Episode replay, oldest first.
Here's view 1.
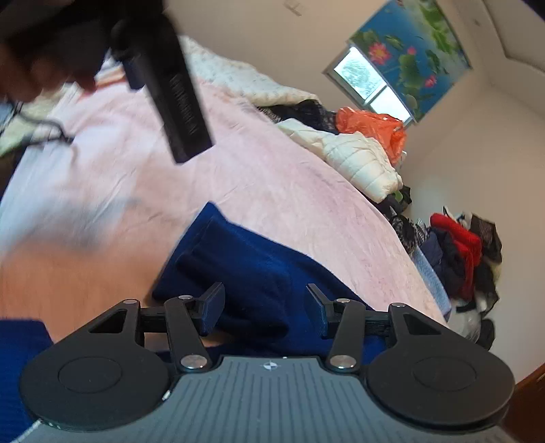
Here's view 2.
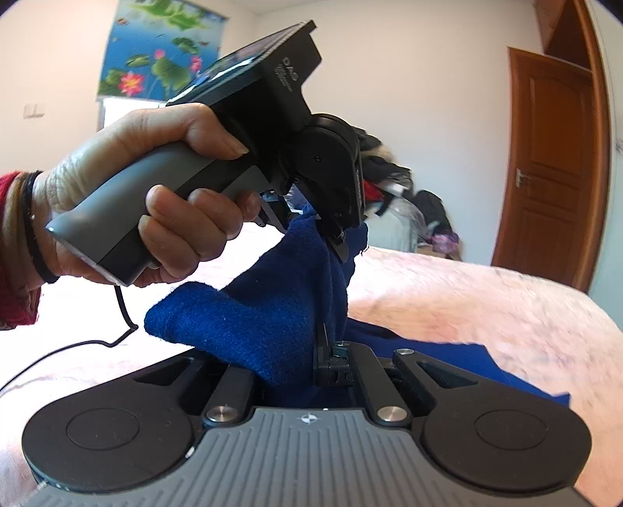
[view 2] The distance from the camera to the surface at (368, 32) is 214.6 cm.
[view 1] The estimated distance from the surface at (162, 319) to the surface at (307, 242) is 33.9 cm.
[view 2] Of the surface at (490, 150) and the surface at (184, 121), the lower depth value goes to the surface at (184, 121).
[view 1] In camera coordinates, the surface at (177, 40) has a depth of 9.9 cm.
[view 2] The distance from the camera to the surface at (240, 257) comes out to 63.4 cm.
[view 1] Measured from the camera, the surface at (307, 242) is 40.9 cm away.
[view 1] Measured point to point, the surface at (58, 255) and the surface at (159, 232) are 10.2 cm apart.
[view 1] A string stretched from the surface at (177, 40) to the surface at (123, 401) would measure 14.9 cm.
